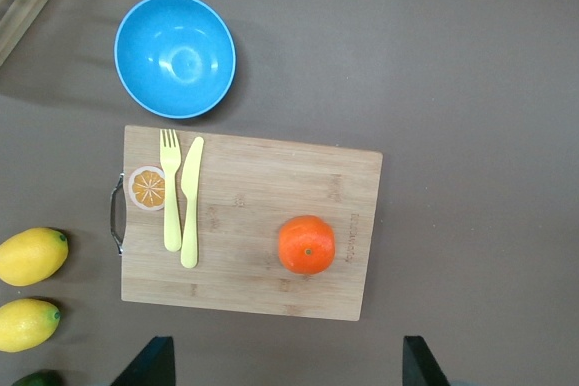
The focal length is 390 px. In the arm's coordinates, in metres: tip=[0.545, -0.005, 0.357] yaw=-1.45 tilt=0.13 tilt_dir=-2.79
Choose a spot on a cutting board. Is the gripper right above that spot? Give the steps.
Cutting board: pixel (258, 183)
Spot straight below the gripper: (298, 188)
Error right in the picture ≈ -0.052 m
Error up in the picture ≈ 0.007 m
Picture right, in the arm's axes = (cos(yaw), sin(yaw)) = (cos(-1.45), sin(-1.45)) = (0.121, -0.993)
Picture up, in the arm's axes = (-sin(yaw), cos(yaw)) = (0.993, 0.121)
Move = error right × picture right + error up × picture up = -0.052 × (0.121, -0.993) + 0.007 × (0.993, 0.121) = (0.001, 0.052) m
New position = tip + move = (0.545, -0.005) + (0.001, 0.052) = (0.546, 0.047) m
Length of the move = √(0.001² + 0.052²) = 0.052 m
Lined up (within 0.02 m)? 0.052 ≥ 0.02, so no
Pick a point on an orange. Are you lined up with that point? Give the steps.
Orange: pixel (307, 239)
Spot straight below the gripper: (298, 188)
Error right in the picture ≈ 0.010 m
Error up in the picture ≈ -0.051 m
Picture right, in the arm's axes = (cos(yaw), sin(yaw)) = (cos(-1.45), sin(-1.45)) = (0.121, -0.993)
Picture up, in the arm's axes = (-sin(yaw), cos(yaw)) = (0.993, 0.121)
Move = error right × picture right + error up × picture up = 0.010 × (0.121, -0.993) + (-0.051) × (0.993, 0.121) = (-0.049, -0.016) m
New position = tip + move = (0.545, -0.005) + (-0.049, -0.016) = (0.496, -0.021) m
Length of the move = √((-0.049)² + (-0.016)²) = 0.052 m
Lined up (within 0.02 m)? 0.052 ≥ 0.02, so no
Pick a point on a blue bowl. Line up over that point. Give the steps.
Blue bowl: pixel (174, 51)
Spot straight below the gripper: (298, 188)
Error right in the picture ≈ -0.147 m
Error up in the picture ≈ 0.172 m
Picture right, in the arm's axes = (cos(yaw), sin(yaw)) = (cos(-1.45), sin(-1.45)) = (0.121, -0.993)
Picture up, in the arm's axes = (-sin(yaw), cos(yaw)) = (0.993, 0.121)
Move = error right × picture right + error up × picture up = -0.147 × (0.121, -0.993) + 0.172 × (0.993, 0.121) = (0.153, 0.167) m
New position = tip + move = (0.545, -0.005) + (0.153, 0.167) = (0.698, 0.162) m
Length of the move = √(0.153² + 0.167²) = 0.226 m
Lined up before moving (within 0.02 m)? 0.226 ≥ 0.02, so no
